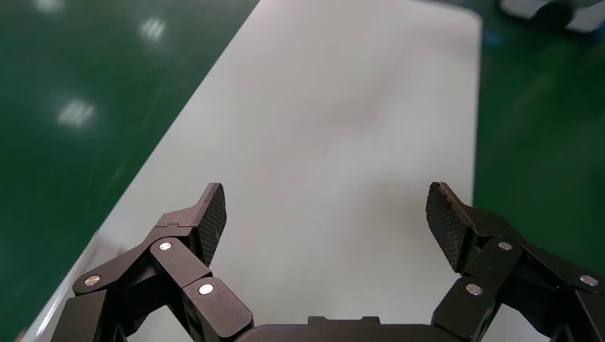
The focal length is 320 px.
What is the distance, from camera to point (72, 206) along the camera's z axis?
1.444 feet

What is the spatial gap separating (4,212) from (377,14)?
75.9cm

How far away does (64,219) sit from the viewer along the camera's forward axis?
43.1 cm

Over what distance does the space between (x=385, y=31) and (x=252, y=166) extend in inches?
17.22

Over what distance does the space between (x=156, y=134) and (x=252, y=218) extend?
0.21 meters

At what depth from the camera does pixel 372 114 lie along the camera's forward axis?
0.59m

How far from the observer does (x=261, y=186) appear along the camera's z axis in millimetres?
493

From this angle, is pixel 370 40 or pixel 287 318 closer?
pixel 287 318

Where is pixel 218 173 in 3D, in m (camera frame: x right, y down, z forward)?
(-0.130, 0.004, 0.491)

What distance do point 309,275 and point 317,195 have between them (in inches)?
4.86

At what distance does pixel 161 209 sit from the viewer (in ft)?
1.48

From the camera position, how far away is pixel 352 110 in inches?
23.05

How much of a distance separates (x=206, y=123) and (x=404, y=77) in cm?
39.6

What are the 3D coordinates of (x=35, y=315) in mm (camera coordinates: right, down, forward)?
(-322, 174, 377)

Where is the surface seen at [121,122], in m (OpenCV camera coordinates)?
(-0.295, -0.079, 0.514)

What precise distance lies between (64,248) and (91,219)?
0.05m

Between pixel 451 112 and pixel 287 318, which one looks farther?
pixel 451 112

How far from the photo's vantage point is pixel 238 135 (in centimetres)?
52.7

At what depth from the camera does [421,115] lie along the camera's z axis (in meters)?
0.60

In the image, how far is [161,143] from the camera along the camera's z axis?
499 mm
